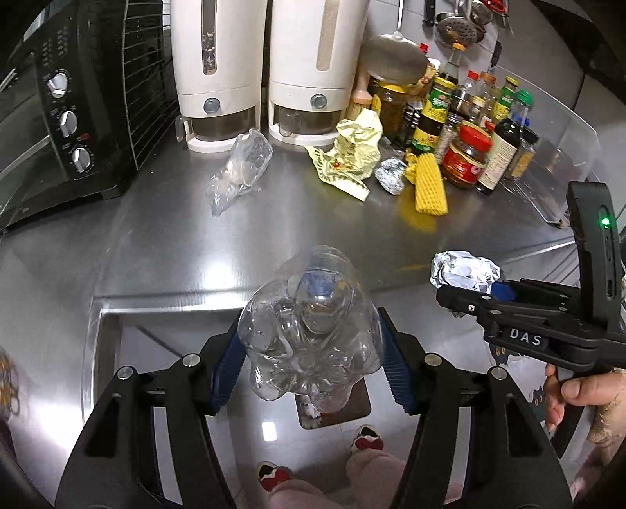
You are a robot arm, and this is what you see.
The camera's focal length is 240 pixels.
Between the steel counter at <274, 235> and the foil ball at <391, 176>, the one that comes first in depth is the steel counter.
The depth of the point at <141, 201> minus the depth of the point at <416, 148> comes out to -13 cm.
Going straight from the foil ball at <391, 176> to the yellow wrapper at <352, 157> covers 6 cm.
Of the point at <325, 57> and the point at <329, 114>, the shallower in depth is the point at <325, 57>.
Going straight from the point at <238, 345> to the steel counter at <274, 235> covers 19 cm.
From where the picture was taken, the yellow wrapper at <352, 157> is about 34 cm away.
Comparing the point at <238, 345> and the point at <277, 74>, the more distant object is the point at <277, 74>.
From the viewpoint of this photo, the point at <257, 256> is 25 cm away.
